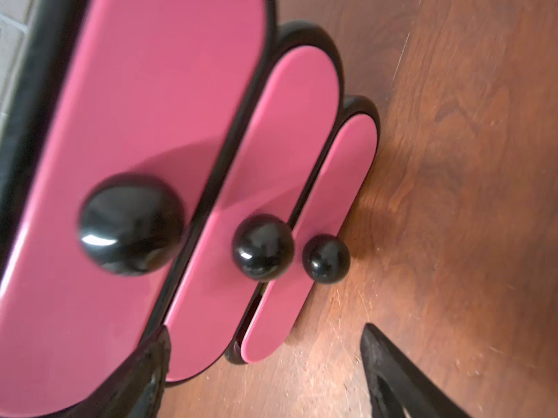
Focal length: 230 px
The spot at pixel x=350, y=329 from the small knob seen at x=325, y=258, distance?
5.8 cm
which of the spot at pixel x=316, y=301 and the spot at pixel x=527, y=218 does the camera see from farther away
the spot at pixel x=316, y=301
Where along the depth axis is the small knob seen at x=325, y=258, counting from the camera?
14.6 cm
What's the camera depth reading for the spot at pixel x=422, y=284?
14.6 cm
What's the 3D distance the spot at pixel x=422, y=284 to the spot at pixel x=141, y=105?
16.5 cm
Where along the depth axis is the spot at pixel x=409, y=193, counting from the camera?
16.1 cm
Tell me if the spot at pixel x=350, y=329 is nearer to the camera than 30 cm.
yes
